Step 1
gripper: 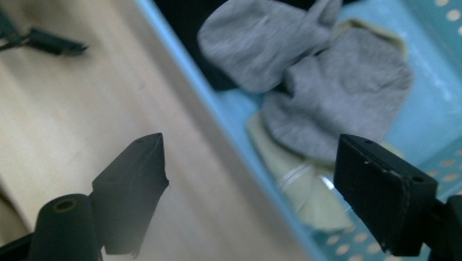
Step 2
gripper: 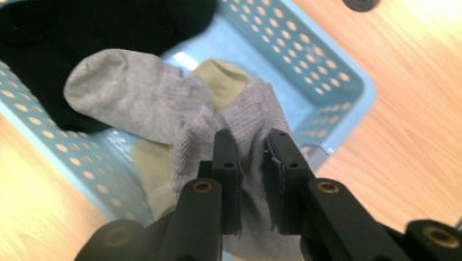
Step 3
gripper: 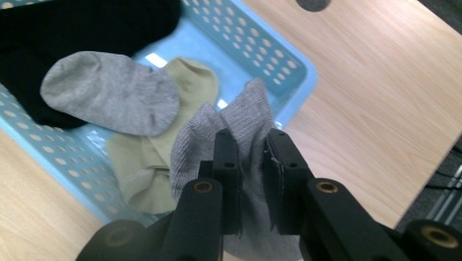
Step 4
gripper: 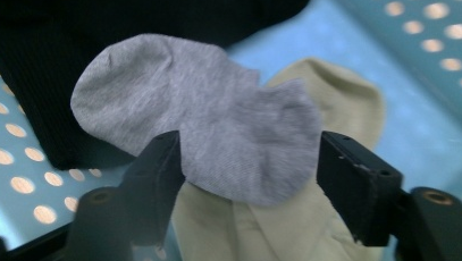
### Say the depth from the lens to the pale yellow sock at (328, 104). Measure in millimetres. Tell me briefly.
154mm or so.

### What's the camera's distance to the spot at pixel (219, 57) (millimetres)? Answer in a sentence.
I'd say 152mm.

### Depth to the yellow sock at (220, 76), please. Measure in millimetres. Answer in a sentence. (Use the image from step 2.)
The yellow sock at (220, 76) sits about 258mm away.

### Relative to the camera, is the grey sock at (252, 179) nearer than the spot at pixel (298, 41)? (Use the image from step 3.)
yes

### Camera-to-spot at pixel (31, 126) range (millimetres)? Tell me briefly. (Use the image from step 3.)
Estimated at 215mm.

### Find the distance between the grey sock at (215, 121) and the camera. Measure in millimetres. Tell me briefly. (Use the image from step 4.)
Looks like 150mm.

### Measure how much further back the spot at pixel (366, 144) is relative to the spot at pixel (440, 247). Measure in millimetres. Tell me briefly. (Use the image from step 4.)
Around 99mm, I think.

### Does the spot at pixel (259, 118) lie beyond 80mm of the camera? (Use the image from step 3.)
yes

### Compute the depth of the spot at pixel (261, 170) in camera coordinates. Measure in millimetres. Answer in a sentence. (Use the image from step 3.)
I'd say 117mm.

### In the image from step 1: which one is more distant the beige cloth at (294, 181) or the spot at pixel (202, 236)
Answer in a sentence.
The farther one is the spot at pixel (202, 236).

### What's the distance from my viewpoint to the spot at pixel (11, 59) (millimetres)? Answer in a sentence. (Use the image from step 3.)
It's roughly 256mm from the lens.

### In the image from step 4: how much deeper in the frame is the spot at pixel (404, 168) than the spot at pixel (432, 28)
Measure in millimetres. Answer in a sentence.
It's 22mm farther away.

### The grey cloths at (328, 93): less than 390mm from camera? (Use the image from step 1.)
yes

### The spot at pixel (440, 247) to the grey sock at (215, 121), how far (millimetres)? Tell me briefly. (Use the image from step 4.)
About 117mm.

